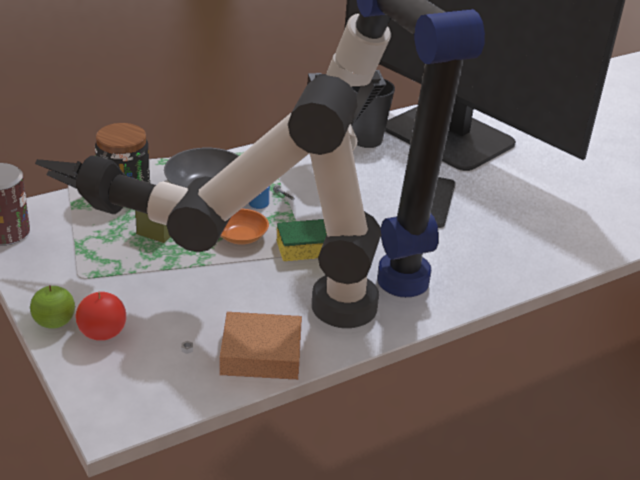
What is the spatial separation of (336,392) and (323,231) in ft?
3.286

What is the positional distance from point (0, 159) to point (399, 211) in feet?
7.189

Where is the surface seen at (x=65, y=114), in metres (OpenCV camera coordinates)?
(-0.913, -0.450, 3.538)

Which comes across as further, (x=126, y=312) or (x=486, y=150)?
(x=486, y=150)

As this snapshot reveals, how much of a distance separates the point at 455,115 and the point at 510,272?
0.432 metres

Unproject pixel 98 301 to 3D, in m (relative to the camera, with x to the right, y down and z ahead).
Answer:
(-0.302, 0.084, 1.346)

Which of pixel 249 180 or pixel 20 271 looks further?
pixel 20 271

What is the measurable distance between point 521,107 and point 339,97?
58.9cm

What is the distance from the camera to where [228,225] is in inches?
63.09

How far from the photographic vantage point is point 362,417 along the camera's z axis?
2410 millimetres

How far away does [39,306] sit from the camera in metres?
1.356

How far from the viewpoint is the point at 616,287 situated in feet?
9.501

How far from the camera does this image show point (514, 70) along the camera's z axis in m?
1.727

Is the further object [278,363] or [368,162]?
[368,162]

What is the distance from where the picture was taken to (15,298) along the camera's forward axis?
1.438 meters

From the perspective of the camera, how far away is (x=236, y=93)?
3745mm

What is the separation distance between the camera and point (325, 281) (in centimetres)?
145.7
